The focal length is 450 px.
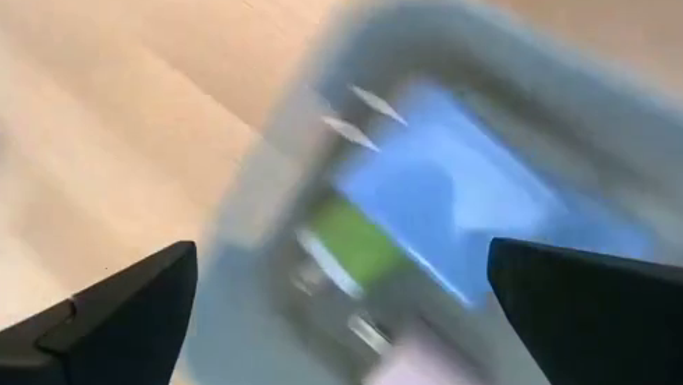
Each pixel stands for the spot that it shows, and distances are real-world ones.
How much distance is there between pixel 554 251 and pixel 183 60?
0.193m

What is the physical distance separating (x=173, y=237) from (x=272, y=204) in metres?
0.059

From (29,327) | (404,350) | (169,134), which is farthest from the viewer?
(169,134)

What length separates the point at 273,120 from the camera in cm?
21.1

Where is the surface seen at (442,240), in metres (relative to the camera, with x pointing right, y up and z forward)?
(0.032, -0.015, 0.147)

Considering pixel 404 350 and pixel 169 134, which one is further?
pixel 169 134

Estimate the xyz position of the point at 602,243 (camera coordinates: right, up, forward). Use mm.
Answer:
(88, -17, 160)

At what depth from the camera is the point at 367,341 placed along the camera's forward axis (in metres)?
0.206

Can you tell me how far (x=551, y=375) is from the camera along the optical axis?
9.1 centimetres

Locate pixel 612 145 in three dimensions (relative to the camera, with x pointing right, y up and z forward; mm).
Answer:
(103, 18, 179)

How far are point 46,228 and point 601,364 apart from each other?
0.897ft

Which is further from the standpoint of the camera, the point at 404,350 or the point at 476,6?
the point at 476,6

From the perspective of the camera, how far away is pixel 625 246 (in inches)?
6.61

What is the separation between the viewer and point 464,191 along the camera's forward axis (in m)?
0.146

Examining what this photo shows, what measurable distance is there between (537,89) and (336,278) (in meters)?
0.108

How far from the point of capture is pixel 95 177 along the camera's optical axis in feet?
0.779

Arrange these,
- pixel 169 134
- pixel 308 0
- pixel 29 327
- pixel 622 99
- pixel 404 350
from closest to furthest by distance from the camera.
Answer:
pixel 29 327
pixel 404 350
pixel 622 99
pixel 308 0
pixel 169 134

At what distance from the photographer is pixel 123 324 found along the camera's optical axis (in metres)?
0.070

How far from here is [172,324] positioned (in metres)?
0.089

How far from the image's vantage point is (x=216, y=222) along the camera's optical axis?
22.1cm

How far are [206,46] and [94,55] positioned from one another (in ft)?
0.230

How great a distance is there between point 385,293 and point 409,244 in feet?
0.196

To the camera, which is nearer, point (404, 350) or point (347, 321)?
point (404, 350)
